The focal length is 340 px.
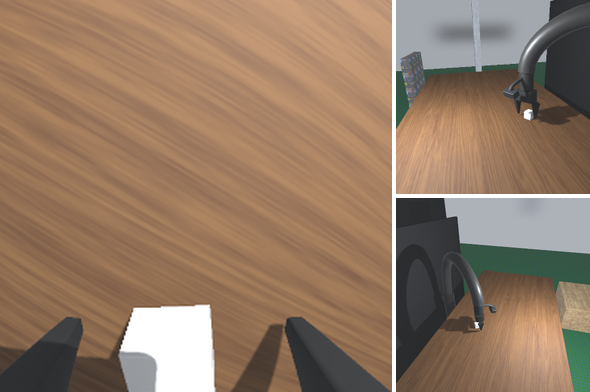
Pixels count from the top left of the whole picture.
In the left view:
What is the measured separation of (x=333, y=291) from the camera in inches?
5.14

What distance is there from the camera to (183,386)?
4.22 inches

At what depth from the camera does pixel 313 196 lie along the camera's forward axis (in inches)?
4.75

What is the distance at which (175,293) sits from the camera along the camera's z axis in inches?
5.21

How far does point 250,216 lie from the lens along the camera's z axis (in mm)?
123

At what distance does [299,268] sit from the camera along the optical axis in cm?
12.8

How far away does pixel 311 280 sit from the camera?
0.425 ft

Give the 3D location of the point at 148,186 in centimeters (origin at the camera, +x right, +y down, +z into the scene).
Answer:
(-1.7, -0.4, 12.1)

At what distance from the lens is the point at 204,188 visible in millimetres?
121

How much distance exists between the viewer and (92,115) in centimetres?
11.5
